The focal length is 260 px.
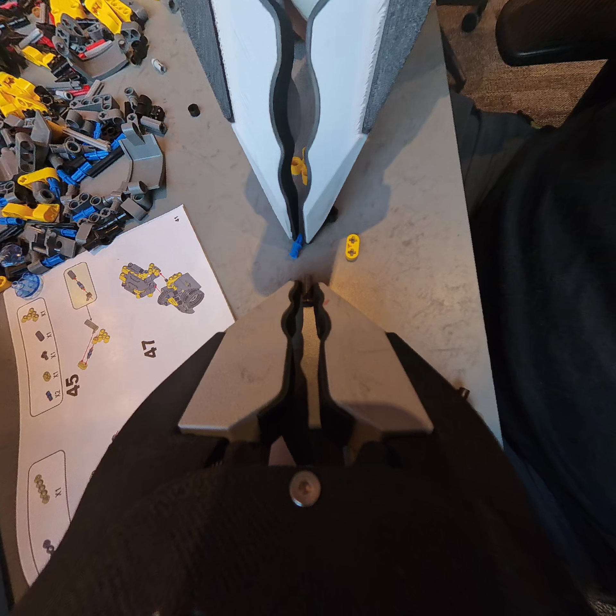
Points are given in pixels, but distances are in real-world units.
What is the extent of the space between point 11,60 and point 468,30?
1503 mm

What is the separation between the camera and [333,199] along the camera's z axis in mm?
135

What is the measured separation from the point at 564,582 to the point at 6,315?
26.4 centimetres

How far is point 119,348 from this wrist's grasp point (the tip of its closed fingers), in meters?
0.118

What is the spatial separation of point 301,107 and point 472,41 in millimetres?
1405

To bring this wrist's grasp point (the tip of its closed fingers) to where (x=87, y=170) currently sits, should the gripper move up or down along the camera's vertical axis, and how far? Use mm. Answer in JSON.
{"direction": "up", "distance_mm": 80}

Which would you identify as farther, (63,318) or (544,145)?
(544,145)

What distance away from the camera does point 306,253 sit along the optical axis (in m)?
0.161

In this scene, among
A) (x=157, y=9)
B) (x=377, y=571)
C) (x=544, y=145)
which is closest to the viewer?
(x=377, y=571)

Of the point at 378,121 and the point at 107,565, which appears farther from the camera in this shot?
the point at 378,121

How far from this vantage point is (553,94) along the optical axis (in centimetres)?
96.0

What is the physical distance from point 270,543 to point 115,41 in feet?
1.049

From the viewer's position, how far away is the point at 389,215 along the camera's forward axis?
0.534 feet

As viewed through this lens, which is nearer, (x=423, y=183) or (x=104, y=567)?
(x=104, y=567)

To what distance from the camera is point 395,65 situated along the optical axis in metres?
0.092

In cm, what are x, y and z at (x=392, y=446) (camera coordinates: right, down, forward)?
(2.0, 3.2, 6.1)

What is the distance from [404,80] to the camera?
0.184 m

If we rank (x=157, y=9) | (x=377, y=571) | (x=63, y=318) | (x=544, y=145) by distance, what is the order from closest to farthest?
1. (x=377, y=571)
2. (x=63, y=318)
3. (x=544, y=145)
4. (x=157, y=9)

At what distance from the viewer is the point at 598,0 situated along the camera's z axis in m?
0.224

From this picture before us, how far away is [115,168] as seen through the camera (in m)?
0.183

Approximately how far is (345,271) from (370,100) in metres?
0.081

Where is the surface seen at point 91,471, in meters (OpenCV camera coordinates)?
(-0.110, 0.084, 0.132)

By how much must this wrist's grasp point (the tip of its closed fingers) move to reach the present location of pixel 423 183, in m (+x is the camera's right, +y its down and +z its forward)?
(0.074, -0.065, 0.014)

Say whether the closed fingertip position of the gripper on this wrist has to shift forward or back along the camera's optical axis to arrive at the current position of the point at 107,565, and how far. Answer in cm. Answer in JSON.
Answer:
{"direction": "back", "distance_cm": 11.1}

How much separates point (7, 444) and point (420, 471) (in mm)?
216

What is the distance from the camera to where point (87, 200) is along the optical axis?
0.170m

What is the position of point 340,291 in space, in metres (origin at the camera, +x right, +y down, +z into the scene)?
(0.019, -0.010, 0.154)
